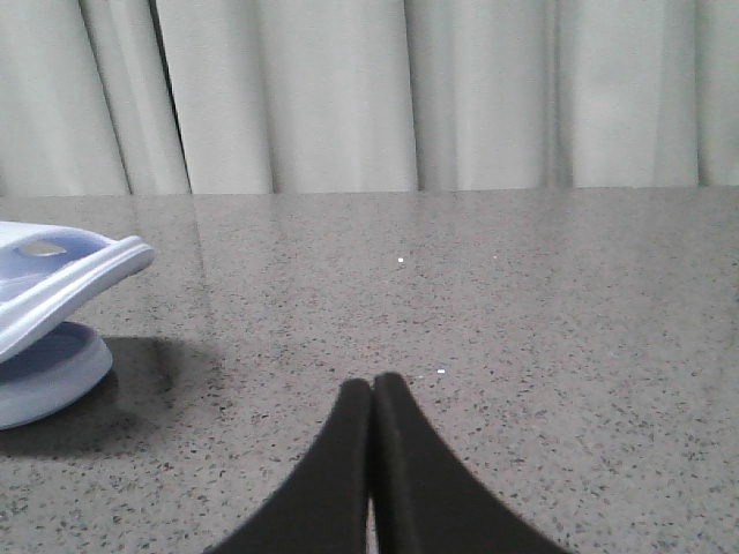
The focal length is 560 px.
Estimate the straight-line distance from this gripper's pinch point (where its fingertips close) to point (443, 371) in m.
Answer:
0.18

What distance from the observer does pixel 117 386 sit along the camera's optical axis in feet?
0.98

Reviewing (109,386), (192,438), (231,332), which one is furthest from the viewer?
(231,332)

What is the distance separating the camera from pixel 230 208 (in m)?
0.60

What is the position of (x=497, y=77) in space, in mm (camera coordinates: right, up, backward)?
(125, 190, -578)

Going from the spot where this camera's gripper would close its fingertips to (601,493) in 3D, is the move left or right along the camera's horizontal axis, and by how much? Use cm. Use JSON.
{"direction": "right", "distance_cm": 8.5}

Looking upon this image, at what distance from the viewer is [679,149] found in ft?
1.91

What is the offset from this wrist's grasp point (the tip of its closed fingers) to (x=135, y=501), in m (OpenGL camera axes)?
(-0.094, -0.060, -0.105)

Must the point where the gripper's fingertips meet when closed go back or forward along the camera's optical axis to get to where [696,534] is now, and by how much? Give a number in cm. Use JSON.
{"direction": "forward", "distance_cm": 7.8}

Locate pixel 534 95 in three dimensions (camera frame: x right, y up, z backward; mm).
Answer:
(165, 175, -585)

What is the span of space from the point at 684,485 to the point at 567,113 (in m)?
0.46

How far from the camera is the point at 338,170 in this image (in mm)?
644

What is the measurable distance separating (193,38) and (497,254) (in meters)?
0.39

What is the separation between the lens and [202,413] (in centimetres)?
27.2

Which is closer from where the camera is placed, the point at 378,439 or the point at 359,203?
the point at 378,439

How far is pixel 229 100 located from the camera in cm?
61.1

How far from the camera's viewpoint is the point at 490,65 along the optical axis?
1.880ft

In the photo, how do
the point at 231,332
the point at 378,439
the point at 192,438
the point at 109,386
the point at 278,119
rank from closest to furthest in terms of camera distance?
1. the point at 378,439
2. the point at 192,438
3. the point at 109,386
4. the point at 231,332
5. the point at 278,119

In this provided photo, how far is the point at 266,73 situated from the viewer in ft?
2.03

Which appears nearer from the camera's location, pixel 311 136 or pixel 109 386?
pixel 109 386

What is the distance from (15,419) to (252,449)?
0.361 ft

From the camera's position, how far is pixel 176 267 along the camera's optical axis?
454mm

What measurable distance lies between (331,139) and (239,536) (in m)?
0.60

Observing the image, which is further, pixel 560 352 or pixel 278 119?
pixel 278 119

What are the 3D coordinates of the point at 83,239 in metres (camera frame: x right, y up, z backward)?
(-0.142, 0.012, -0.278)

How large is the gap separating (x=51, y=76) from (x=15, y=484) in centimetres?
53.3

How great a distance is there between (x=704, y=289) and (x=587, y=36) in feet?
1.01
